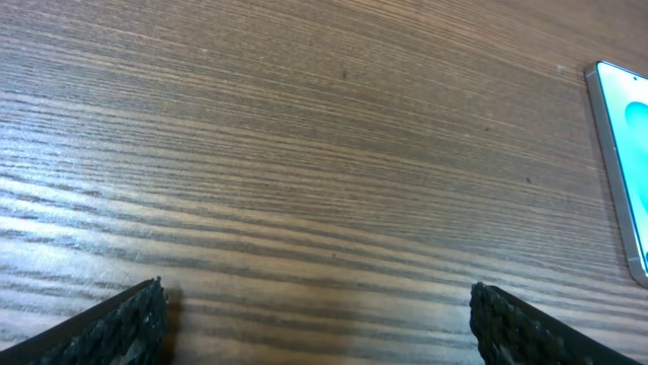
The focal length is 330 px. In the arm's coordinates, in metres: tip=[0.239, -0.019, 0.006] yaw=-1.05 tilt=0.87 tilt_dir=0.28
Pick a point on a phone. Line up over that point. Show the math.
Phone: pixel (618, 86)
Spot straight below the gripper: (302, 302)
Offset right in the picture ~ 0.205 m
Offset up in the picture ~ 0.137 m
Picture right, in the arm's axes = (cos(yaw), sin(yaw)) = (cos(-1.05), sin(-1.05)) = (0.498, -0.867)
Picture up, in the arm's axes = (-sin(yaw), cos(yaw)) = (0.867, 0.498)
Move = offset right * picture right + offset up * picture up = 0.205 * (0.498, -0.867) + 0.137 * (0.867, 0.498) = (0.221, -0.110) m
New position = tip + move = (0.239, -0.019) + (0.221, -0.110) = (0.460, -0.129) m
Distance to move = sqrt(0.221**2 + (-0.110)**2) = 0.247 m
Lined up already (within 0.02 m)? 0.247 >= 0.02, so no
